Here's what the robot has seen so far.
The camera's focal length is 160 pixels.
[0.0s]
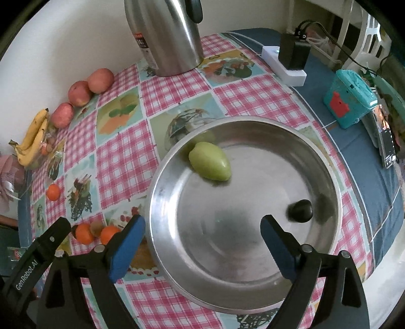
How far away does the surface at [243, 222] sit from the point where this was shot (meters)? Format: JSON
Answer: {"result_m": 0.171}
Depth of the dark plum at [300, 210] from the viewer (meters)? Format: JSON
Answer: {"result_m": 0.146}
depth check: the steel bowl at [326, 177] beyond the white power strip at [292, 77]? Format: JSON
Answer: {"result": false}
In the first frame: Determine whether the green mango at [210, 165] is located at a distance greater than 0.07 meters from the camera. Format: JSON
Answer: {"result": true}
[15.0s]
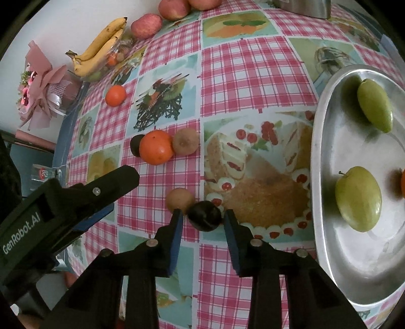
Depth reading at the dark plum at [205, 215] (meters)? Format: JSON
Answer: {"result_m": 0.113}
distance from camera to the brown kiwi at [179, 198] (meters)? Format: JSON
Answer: {"result_m": 0.123}
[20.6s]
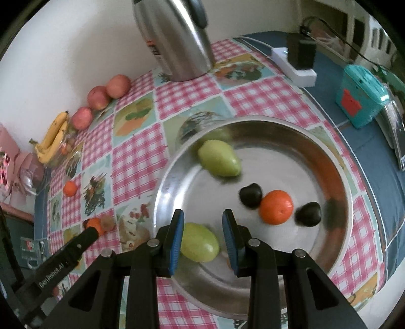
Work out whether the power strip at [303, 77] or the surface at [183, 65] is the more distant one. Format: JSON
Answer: {"result": "surface at [183, 65]"}
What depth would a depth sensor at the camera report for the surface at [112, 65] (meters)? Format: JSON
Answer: {"result_m": 0.304}
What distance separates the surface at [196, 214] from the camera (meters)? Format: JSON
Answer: {"result_m": 0.184}
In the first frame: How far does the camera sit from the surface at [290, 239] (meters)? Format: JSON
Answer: {"result_m": 0.074}
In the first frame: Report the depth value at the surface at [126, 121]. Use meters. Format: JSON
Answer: {"result_m": 0.245}
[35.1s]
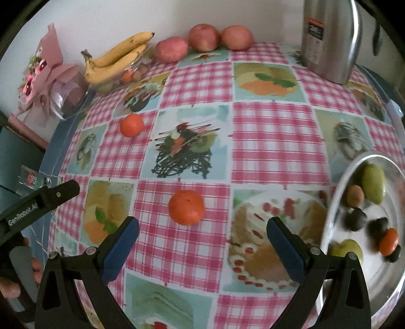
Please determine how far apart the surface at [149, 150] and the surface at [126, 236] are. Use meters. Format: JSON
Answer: {"result_m": 0.147}
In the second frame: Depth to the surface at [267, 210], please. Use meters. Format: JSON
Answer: {"result_m": 0.113}
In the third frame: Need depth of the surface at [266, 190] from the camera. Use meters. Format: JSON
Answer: {"result_m": 0.170}
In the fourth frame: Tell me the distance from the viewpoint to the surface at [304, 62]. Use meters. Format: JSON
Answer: {"result_m": 0.201}
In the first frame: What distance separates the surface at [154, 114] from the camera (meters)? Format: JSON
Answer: {"result_m": 0.238}
